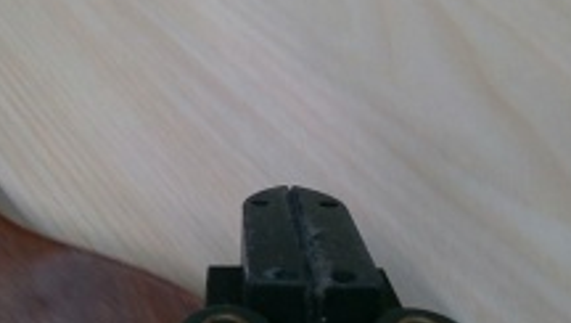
The spot at pixel 524,186 lies at roughly 14 cm from the camera.
Measured in 3D, the distance from the spot at pixel 244,305 to the spot at pixel 511,54 is 11 cm.
Between the spot at pixel 408,80 and the spot at pixel 22,295, the one more in the foreground is the spot at pixel 22,295.
Of the spot at pixel 511,54 and the spot at pixel 17,276, the one with the larger depth is the spot at pixel 511,54.
Going straight from the spot at pixel 524,186 to the spot at pixel 408,80 covers 4 cm.
